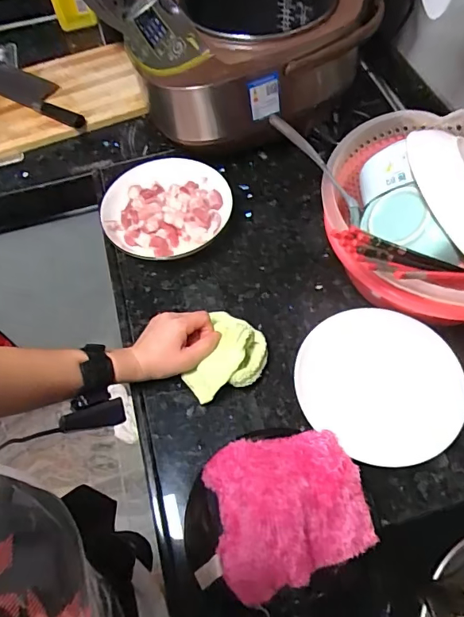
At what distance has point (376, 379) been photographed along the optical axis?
1.625 ft

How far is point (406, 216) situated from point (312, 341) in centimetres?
17.8

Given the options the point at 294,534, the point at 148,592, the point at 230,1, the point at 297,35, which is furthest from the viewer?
the point at 230,1

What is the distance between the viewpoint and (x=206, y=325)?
54.7 cm

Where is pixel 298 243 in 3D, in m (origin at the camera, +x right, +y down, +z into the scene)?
(0.099, -0.096, 0.665)

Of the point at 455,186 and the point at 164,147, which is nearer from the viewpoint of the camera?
the point at 455,186

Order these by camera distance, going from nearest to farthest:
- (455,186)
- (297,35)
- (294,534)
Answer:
(294,534), (455,186), (297,35)

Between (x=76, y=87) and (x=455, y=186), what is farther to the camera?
(x=76, y=87)

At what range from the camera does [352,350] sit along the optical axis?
513mm

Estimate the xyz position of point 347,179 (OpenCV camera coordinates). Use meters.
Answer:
(0.153, -0.171, 0.591)

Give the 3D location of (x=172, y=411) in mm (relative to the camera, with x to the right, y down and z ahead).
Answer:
(-73, 126, 544)

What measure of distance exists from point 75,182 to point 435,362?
1.989ft

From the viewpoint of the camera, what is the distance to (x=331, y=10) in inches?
23.99

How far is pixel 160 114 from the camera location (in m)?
0.663

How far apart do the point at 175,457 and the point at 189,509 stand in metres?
0.059

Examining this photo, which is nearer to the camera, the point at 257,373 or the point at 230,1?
the point at 257,373

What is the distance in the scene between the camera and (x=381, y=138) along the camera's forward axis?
0.581 meters

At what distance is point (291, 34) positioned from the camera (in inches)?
23.10

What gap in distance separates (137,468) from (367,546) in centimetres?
98.6

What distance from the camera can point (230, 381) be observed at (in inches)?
20.53

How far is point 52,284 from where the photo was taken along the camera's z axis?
0.937 meters

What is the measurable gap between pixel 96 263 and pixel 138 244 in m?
0.282

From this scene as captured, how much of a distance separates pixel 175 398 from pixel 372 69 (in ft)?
2.195
